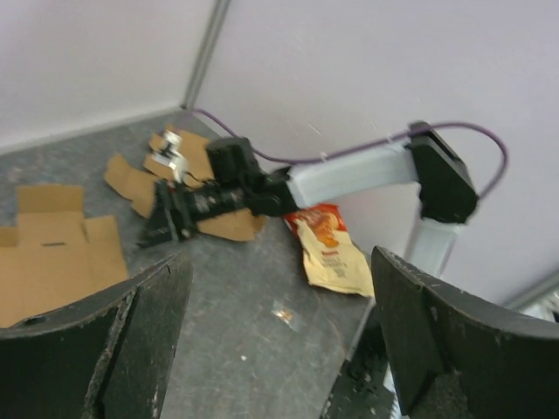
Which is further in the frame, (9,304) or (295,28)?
(295,28)

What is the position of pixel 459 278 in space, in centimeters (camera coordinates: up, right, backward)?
(-17.5, 44.7, -86.9)

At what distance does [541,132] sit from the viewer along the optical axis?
656mm

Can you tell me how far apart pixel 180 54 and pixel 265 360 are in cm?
75.1

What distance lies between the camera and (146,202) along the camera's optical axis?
0.67 m

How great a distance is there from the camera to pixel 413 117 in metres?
0.76

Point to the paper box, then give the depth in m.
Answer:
[52,253], 0.518 m

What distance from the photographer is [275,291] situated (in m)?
0.67

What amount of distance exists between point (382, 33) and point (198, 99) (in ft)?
1.77

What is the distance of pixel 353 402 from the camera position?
575 mm

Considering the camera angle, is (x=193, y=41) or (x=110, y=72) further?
(x=193, y=41)

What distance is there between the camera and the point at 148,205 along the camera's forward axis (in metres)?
0.66

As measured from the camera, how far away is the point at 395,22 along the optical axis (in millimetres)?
698

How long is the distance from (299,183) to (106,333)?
439 millimetres

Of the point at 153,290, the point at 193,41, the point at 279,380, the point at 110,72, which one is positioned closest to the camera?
the point at 153,290

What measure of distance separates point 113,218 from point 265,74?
0.52 meters

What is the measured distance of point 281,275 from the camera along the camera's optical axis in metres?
0.71

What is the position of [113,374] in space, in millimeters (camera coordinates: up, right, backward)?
(-38, -40, -79)
